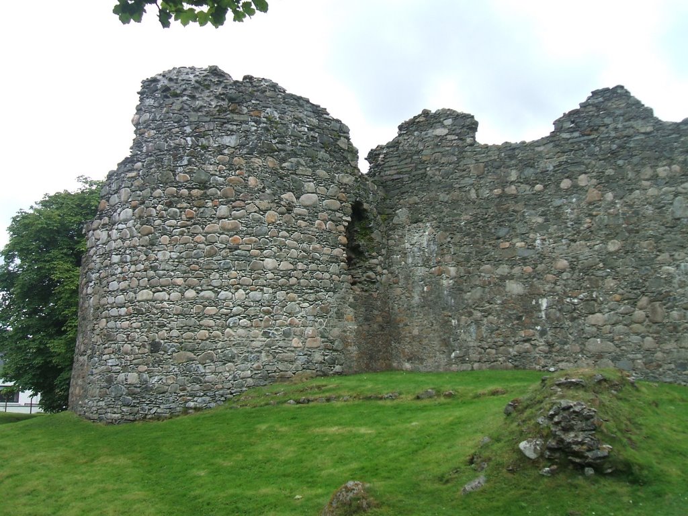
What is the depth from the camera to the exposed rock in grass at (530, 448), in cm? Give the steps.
Opposite edges: (518, 447), (543, 447)
Actual size across the line of sight ≈ 29.0 cm
Apparent size = 543 − 518 = 25 px
Focal length ≈ 640 px
Depth = focal length × actual size ÷ apparent size = 640 × 29.0 ÷ 25 = 742.4 cm
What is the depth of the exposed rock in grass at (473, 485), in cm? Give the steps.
Opposite edges: (462, 492), (486, 479)
Actual size across the line of sight ≈ 31.9 cm
Apparent size = √((486 − 462)² + (492 − 479)²) = 27 px
Depth = focal length × actual size ÷ apparent size = 640 × 31.9 ÷ 27 = 756.1 cm
